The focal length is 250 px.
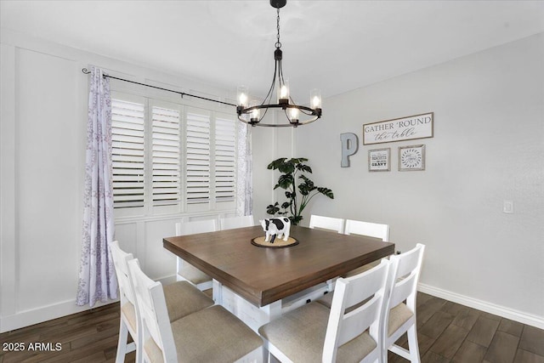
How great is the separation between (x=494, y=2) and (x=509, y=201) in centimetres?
179

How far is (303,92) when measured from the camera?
3.94m

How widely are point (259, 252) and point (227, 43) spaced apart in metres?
2.09

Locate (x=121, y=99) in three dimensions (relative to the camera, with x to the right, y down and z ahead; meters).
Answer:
(-1.73, -0.94, 2.89)

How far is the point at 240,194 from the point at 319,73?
206 centimetres

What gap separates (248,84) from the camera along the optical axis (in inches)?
142

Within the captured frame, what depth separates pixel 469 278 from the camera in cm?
272

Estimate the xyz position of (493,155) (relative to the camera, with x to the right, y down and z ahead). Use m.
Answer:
(2.28, -0.26, 2.59)

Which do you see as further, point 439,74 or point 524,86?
point 439,74

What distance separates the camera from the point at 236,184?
3947mm

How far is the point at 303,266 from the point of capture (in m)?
1.41

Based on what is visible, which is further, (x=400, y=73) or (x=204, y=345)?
(x=400, y=73)

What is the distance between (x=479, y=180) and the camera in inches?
105

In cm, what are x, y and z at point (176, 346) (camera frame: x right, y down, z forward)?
(-46, 79, 121)

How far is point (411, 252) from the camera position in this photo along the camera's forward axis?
1399mm

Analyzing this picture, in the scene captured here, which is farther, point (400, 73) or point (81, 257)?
point (400, 73)

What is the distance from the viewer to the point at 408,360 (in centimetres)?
187

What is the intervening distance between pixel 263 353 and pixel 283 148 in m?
3.64

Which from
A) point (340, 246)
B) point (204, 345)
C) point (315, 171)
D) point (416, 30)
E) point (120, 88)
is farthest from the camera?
point (315, 171)

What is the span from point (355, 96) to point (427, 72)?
3.13 feet

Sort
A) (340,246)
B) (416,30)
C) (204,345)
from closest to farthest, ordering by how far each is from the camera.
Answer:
(204,345), (340,246), (416,30)

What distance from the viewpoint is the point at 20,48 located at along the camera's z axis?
7.69 ft

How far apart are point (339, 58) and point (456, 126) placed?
152 centimetres
